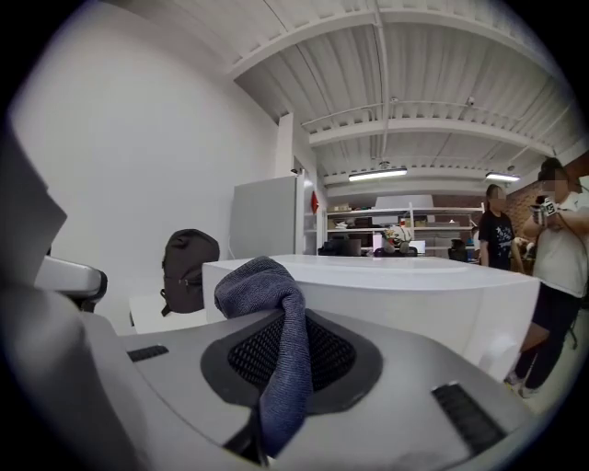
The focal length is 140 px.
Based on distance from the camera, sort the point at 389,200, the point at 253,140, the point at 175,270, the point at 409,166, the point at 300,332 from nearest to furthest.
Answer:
the point at 300,332 → the point at 175,270 → the point at 253,140 → the point at 409,166 → the point at 389,200

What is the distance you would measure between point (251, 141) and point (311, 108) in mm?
1088

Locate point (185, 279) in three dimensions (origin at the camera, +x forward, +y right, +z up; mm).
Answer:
(481, -462, -183)

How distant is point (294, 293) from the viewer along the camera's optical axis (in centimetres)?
10.7

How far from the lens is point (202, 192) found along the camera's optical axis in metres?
0.82

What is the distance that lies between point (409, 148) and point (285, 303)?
11.239 feet

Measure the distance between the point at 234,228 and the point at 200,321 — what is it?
25.95 inches

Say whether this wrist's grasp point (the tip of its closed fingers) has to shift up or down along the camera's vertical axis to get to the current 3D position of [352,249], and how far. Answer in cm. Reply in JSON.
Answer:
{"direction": "down", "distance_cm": 24.6}

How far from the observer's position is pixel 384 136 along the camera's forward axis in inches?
62.69

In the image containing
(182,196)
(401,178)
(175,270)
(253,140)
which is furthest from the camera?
(401,178)

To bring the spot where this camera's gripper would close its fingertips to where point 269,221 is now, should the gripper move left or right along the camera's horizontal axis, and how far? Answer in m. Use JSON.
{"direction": "left", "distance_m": 0.157}

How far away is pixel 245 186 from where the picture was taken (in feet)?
3.08

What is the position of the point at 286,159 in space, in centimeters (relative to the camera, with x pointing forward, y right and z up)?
(153.8, -10.5, 91.2)

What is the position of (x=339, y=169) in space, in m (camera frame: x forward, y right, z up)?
(3.184, 1.087, 1.645)

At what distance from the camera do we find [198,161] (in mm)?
772

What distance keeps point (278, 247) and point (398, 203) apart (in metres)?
4.20

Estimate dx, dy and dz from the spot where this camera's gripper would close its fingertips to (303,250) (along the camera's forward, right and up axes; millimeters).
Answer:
(672, 51, -31)

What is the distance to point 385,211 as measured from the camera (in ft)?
8.88

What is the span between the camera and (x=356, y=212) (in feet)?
9.82

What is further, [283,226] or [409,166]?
[409,166]

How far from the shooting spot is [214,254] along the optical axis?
0.62 m

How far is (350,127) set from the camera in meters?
1.76

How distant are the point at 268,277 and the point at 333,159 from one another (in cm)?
329.4

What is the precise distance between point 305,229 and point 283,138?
4.843 ft

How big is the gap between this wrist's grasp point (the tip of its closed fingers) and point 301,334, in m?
0.03

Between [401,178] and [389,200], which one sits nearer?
[401,178]

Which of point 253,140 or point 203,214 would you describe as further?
point 253,140
